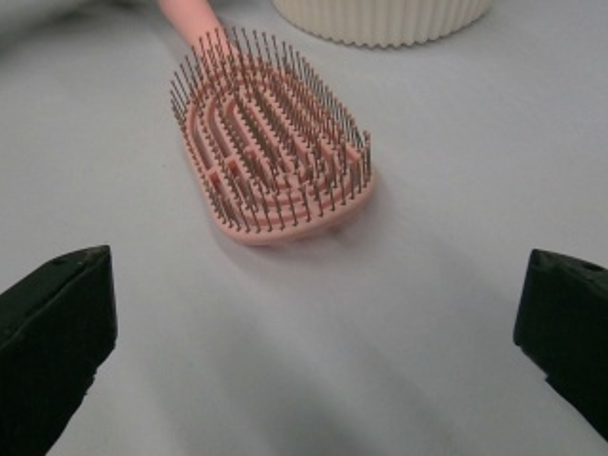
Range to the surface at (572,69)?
8.4 inches.
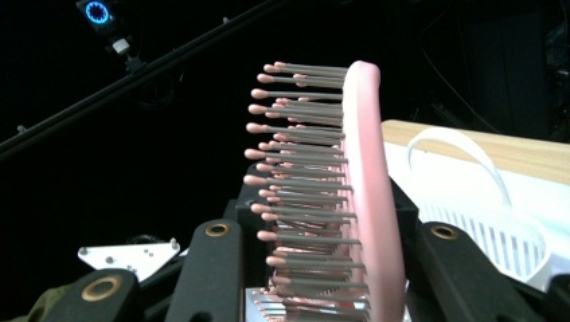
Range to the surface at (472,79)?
47.3 inches.
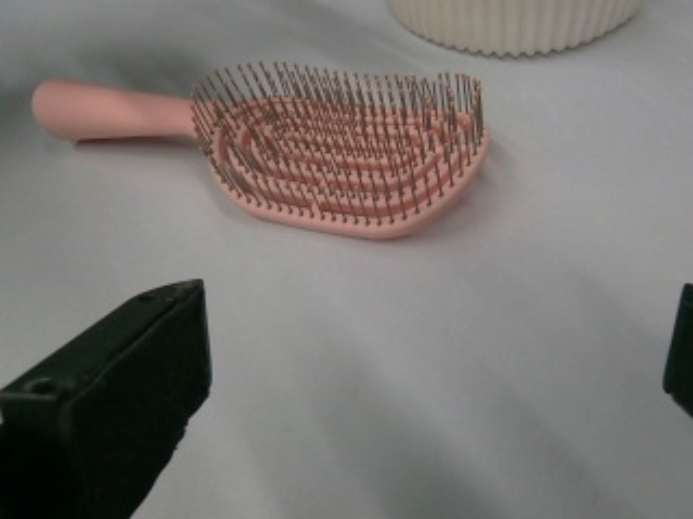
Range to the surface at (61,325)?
7.5 inches.
